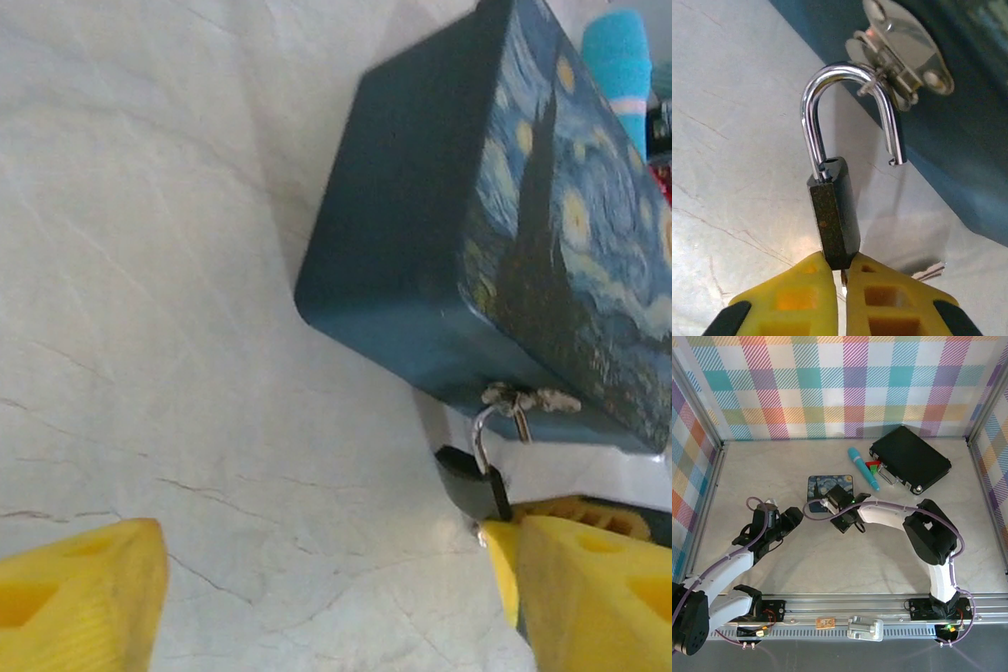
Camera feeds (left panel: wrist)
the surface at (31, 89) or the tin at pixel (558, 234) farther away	The tin at pixel (558, 234).
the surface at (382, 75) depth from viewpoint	222 mm.
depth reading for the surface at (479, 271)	160 mm.
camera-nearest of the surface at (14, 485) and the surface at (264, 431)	The surface at (14, 485).
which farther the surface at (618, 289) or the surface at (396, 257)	The surface at (618, 289).
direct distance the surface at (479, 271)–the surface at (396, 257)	26 mm.
